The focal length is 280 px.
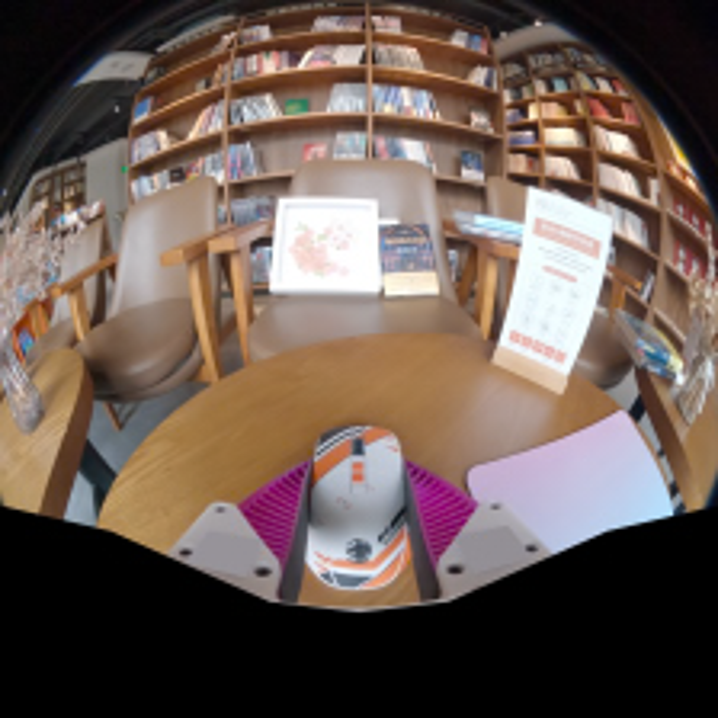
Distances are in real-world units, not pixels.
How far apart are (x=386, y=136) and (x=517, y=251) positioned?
4.985ft

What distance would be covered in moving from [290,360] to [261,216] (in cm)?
150.7

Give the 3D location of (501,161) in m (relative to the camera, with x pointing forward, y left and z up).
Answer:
(1.271, -0.907, 1.249)

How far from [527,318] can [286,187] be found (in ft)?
5.96

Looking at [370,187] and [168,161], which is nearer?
[370,187]

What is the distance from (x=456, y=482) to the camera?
0.19 metres

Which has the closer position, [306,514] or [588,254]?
[306,514]

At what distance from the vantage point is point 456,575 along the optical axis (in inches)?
2.31

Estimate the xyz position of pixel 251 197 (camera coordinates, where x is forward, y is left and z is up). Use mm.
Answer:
(1432, 664, 992)

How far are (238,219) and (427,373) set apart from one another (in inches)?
64.30

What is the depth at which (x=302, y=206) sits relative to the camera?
2.252 feet

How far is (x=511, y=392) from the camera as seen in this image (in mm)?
272

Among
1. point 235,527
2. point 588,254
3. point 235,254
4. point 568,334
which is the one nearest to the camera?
point 235,527

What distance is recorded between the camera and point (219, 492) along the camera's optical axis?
17.5 centimetres

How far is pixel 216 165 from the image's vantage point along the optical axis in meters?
1.24

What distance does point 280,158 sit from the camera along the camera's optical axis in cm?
145.0

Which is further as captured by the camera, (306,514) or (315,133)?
(315,133)

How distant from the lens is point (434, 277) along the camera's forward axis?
0.71 meters

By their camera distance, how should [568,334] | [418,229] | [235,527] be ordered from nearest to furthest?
[235,527]
[568,334]
[418,229]

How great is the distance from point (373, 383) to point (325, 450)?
14.6 centimetres

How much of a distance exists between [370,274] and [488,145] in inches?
64.24

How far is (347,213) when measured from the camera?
0.70m

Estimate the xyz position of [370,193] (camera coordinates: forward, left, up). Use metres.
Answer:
(0.730, -0.033, 0.485)
